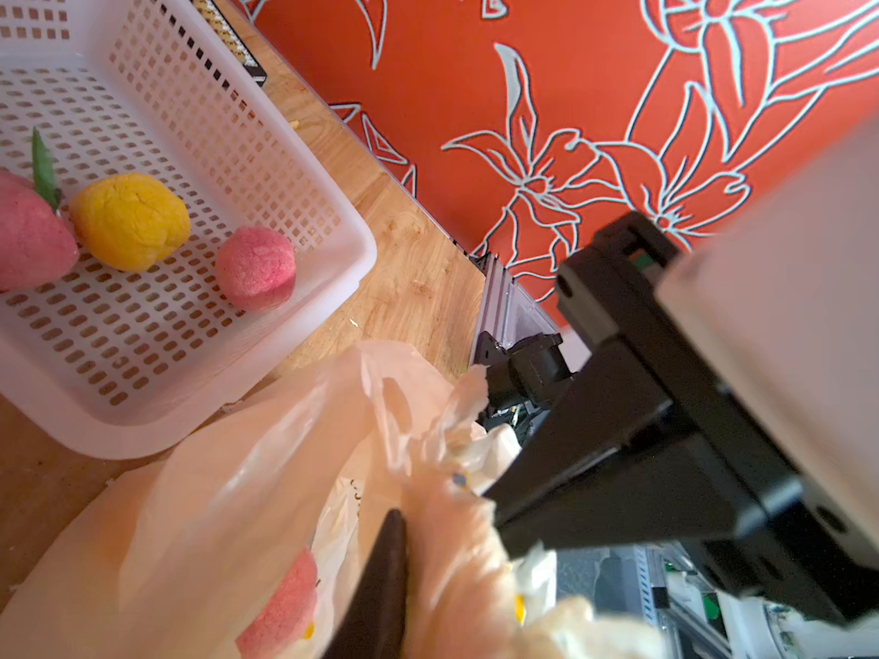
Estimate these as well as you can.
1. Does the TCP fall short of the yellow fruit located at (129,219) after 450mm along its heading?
no
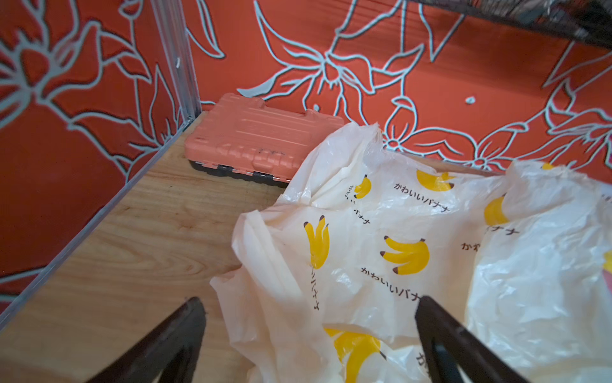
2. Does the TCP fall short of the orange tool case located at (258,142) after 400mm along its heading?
no
